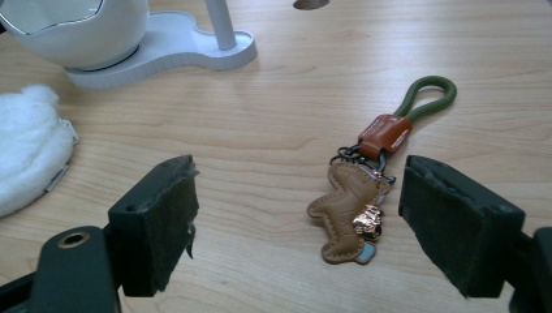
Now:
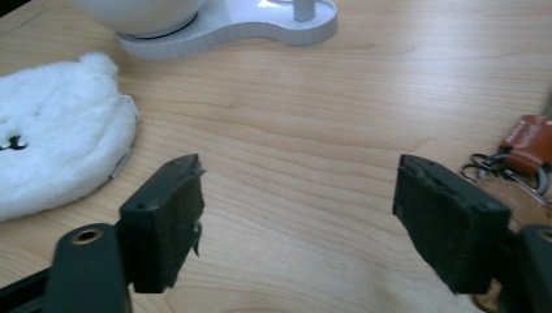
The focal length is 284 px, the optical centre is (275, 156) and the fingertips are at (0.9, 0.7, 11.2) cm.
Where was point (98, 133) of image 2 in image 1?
[33, 152]
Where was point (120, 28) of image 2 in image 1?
[65, 62]
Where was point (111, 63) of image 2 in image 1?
[52, 93]
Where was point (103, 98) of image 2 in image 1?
[40, 122]
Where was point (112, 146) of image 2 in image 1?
[47, 163]
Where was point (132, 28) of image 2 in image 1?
[76, 62]
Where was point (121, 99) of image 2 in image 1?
[59, 123]
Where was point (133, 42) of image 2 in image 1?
[78, 74]
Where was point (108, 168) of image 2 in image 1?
[43, 183]
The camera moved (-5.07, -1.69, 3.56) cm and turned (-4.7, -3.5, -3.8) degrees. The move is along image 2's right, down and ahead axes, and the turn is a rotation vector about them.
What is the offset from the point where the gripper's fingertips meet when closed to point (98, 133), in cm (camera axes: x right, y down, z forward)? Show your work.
Match in image 1: (33, 152)
Lens distortion: small
Without the rotation = (33, 152) rotated by (4.7, 3.5, 3.8) degrees = (62, 115)
Shift in x = 62 − 98 = -36 px
Pixels from centre = 62 − 275 = -213 px
Depth = (focal length × move right − pixels from centre × move ahead) ÷ shift = (284 × (-5.07) − (-213) × 3.56) ÷ (-36) = (-1439.88 − (-758.28)) ÷ (-36) = -681.6 ÷ (-36) = 18.9 cm
Right of the camera = (x − centre x) × depth ÷ focal length = (98 − 275) × 18.9 ÷ 284 = -11.8 cm
Down from the camera = (y − centre y) × depth ÷ focal length = (133 − 156) × 18.9 ÷ 284 = -1.5 cm
From the fingertips = (right, down, depth) − fingertips = (-11.8, -1.5, 18.9) − (0.9, 0.7, 11.2) = (-12.7, -2.2, 7.7) cm
Is that point where the fingertips would close? no
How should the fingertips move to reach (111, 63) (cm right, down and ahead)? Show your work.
Match in image 1: (52, 93)
Lens distortion: small
Without the rotation = (52, 93) rotated by (4.7, 3.5, 3.8) degrees = (79, 58)
Shift in x = 79 − 111 = -32 px
Pixels from centre = 79 − 275 = -196 px
Depth = (focal length × move right − pixels from centre × move ahead) ÷ shift = (284 × (-5.07) − (-196) × 3.56) ÷ (-32) = (-1439.88 − (-697.76)) ÷ (-32) = -742.12 ÷ (-32) = 23.2 cm
Right of the camera = (x − centre x) × depth ÷ focal length = (111 − 275) × 23.2 ÷ 284 = -13.4 cm
Down from the camera = (y − centre y) × depth ÷ focal length = (63 − 156) × 23.2 ÷ 284 = -7.6 cm
From the fingertips = (right, down, depth) − fingertips = (-13.4, -7.6, 23.2) − (0.9, 0.7, 11.2) = (-14.3, -8.3, 12.0) cm
Is that point where the fingertips would close? no
